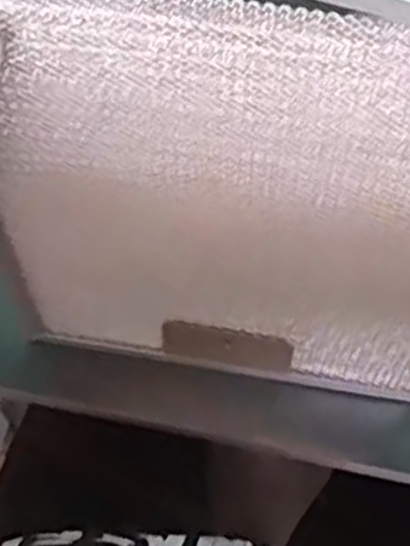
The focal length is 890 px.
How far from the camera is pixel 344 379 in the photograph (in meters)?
0.60

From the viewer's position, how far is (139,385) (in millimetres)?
647

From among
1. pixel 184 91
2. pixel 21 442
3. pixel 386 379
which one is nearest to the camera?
pixel 184 91

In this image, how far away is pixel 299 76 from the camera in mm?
355

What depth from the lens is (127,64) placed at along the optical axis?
364mm

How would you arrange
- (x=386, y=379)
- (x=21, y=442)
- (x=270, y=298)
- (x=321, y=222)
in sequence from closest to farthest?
(x=321, y=222) < (x=270, y=298) < (x=386, y=379) < (x=21, y=442)

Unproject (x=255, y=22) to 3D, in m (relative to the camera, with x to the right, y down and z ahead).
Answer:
(0.020, -0.096, 0.334)

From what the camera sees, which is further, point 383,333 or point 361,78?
point 383,333

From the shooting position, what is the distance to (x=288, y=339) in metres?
0.57

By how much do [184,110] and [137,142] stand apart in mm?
37

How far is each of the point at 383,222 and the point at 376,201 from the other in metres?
0.02

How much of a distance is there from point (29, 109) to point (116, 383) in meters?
0.29

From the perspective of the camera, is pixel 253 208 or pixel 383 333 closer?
pixel 253 208

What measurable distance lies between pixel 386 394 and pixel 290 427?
0.08 metres

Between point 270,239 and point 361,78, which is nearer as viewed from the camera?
point 361,78

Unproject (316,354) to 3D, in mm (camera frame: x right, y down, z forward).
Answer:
(72, 52, 576)

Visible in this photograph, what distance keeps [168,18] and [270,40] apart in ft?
0.13

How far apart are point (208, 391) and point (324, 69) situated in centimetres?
34.7

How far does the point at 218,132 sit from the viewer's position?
395 millimetres

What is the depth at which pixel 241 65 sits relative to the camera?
1.167ft

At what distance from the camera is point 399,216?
1.375 feet

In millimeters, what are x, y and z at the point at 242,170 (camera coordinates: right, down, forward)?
(18, -48, 414)

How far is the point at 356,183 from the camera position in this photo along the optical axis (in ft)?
1.33
